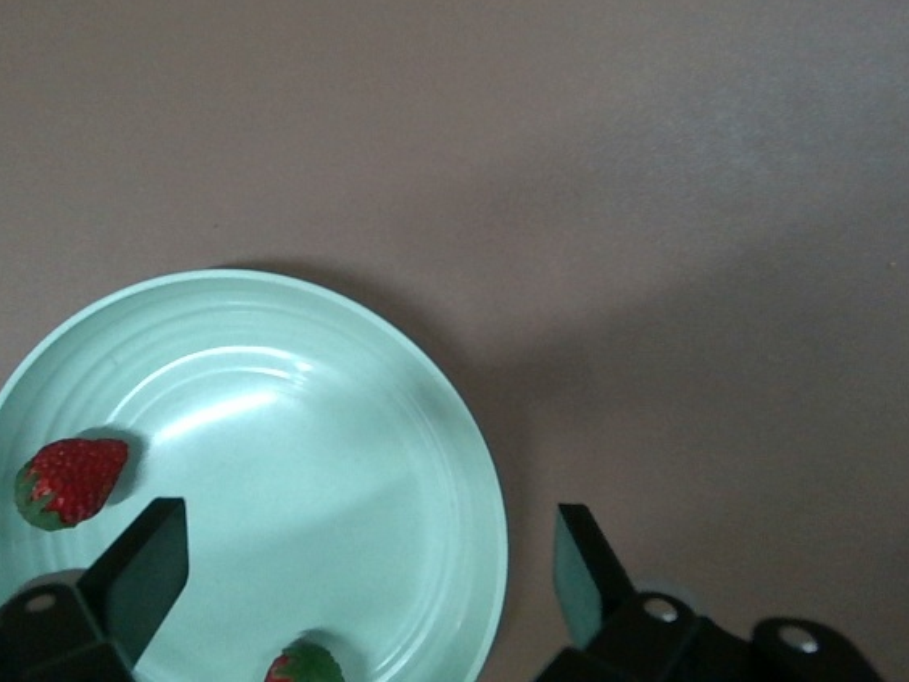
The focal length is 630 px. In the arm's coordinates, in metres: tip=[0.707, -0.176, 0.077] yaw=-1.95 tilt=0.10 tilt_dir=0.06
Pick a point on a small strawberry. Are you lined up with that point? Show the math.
Small strawberry: at (63, 484)
Where the gripper would land: (393, 466)
Error right in the picture ≈ -0.115 m
Error up in the picture ≈ 0.000 m
Picture right, in the arm's axes = (cos(yaw), sin(yaw)) = (cos(-1.95), sin(-1.95)) = (-0.370, -0.929)
Picture up, in the arm's axes = (-sin(yaw), cos(yaw)) = (0.929, -0.370)
Move = error right × picture right + error up × picture up = -0.115 × (-0.370, -0.929) + 0.000 × (0.929, -0.370) = (0.043, 0.107) m
New position = tip + move = (0.707, -0.176) + (0.043, 0.107) = (0.750, -0.069) m
Length of the move = √(0.043² + 0.107²) = 0.115 m
Lined up (within 0.02 m)? 0.115 ≥ 0.02, so no
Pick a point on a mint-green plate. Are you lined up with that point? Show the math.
Mint-green plate: at (326, 457)
Where the gripper would land: (393, 466)
Error right in the picture ≈ -0.025 m
Error up in the picture ≈ 0.004 m
Picture right, in the arm's axes = (cos(yaw), sin(yaw)) = (cos(-1.95), sin(-1.95)) = (-0.370, -0.929)
Picture up, in the arm's axes = (-sin(yaw), cos(yaw)) = (0.929, -0.370)
Move = error right × picture right + error up × picture up = -0.025 × (-0.370, -0.929) + 0.004 × (0.929, -0.370) = (0.013, 0.022) m
New position = tip + move = (0.707, -0.176) + (0.013, 0.022) = (0.720, -0.154) m
Length of the move = √(0.013² + 0.022²) = 0.026 m
Lined up (within 0.02 m)? 0.026 ≥ 0.02, so no
